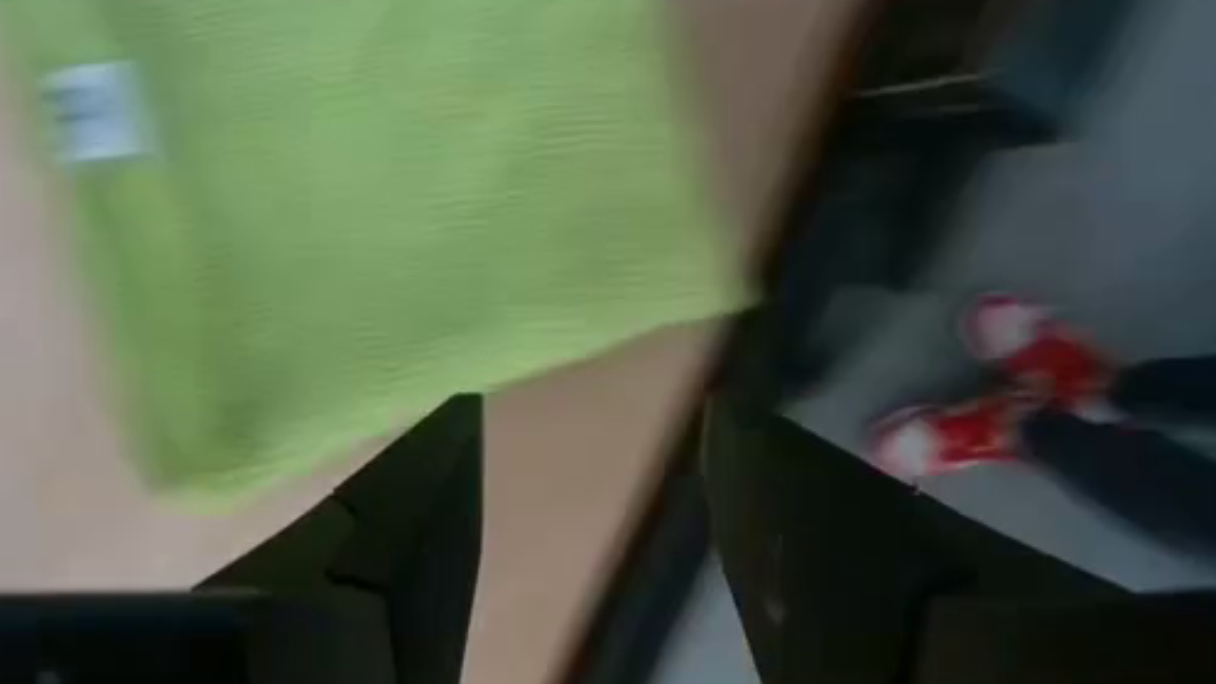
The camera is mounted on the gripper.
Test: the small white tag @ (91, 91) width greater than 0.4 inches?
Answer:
yes
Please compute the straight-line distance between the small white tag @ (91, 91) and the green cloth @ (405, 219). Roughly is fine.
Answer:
3 inches
